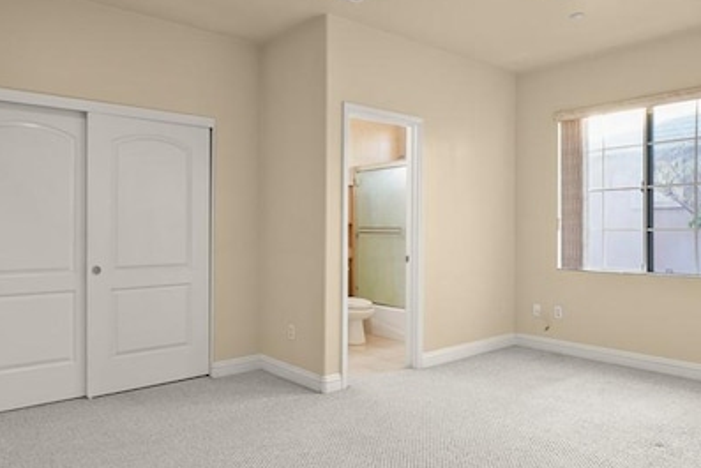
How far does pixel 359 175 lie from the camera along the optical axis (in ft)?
21.8

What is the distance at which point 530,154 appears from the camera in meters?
5.43

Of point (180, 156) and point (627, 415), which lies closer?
point (627, 415)

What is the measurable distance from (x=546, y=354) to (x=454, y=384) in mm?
1451

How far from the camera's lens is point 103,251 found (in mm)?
3758

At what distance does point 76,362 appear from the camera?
3.67 meters

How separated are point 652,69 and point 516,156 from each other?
4.54ft

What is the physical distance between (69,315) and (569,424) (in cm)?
327

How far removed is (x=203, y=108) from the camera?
4.23 meters

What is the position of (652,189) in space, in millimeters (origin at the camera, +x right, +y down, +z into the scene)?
(2548, -374, 4711)

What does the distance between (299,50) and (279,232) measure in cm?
141

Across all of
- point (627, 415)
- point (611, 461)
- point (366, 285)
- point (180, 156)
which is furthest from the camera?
point (366, 285)

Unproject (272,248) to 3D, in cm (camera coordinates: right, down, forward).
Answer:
(-64, 12, 444)

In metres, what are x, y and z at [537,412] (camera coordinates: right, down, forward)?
(1.19, 1.13, 3.51)

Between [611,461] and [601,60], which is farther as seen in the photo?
[601,60]

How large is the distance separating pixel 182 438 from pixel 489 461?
1.64 meters

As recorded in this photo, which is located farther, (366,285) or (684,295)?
(366,285)

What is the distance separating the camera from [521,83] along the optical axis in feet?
18.0

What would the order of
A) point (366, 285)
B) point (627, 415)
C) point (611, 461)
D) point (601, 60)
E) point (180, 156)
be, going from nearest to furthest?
1. point (611, 461)
2. point (627, 415)
3. point (180, 156)
4. point (601, 60)
5. point (366, 285)

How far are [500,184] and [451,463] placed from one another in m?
3.28

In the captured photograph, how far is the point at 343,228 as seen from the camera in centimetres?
403

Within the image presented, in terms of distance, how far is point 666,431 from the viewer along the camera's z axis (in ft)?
10.5

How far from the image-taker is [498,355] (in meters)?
5.05
